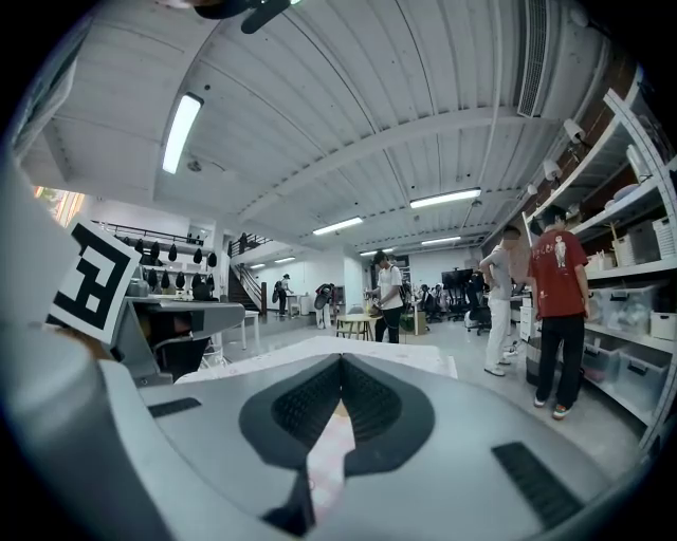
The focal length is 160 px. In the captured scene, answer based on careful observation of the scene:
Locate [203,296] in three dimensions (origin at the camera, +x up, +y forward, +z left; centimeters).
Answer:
(-25.5, 136.8, 144.6)

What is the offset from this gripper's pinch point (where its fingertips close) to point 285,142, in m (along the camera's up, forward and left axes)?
(1.733, 1.551, 0.712)

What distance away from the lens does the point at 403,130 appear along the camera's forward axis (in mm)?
1418

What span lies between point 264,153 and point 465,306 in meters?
6.196

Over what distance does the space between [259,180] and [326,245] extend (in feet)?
10.309

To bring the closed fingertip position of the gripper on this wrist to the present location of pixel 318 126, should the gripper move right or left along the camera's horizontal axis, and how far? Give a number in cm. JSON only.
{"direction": "left", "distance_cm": 25.2}

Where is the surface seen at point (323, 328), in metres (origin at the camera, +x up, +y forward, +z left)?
(-1.726, 4.749, 0.547)

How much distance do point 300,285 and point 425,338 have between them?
3982 mm

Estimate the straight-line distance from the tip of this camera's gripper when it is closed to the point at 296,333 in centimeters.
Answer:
455.2

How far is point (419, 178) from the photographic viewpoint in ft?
7.865

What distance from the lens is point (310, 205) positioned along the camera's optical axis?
3296 mm

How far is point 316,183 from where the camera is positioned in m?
2.582

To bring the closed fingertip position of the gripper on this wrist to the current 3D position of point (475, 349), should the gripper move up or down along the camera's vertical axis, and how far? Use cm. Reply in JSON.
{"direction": "down", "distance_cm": 121.9}

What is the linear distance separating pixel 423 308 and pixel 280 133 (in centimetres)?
452.6

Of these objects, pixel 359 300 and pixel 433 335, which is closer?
pixel 433 335

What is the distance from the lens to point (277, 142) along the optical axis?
5.386 feet

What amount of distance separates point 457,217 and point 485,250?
194.0cm

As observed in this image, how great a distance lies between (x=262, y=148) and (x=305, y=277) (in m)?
4.091

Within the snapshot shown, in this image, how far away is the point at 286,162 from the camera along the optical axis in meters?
2.021

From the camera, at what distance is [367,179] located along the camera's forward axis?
2.509 meters

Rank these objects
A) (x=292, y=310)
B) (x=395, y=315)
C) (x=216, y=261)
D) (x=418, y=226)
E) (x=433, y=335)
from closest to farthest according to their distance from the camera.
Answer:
1. (x=395, y=315)
2. (x=216, y=261)
3. (x=433, y=335)
4. (x=418, y=226)
5. (x=292, y=310)

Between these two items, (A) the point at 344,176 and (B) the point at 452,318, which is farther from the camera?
(B) the point at 452,318

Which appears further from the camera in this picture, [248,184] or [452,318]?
[452,318]

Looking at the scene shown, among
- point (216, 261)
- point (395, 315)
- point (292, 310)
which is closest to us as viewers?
point (395, 315)

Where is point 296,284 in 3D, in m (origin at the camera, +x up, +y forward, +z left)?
(-0.428, 5.303, 1.503)

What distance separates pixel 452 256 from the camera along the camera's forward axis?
15.238ft

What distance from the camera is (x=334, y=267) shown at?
16.843 ft
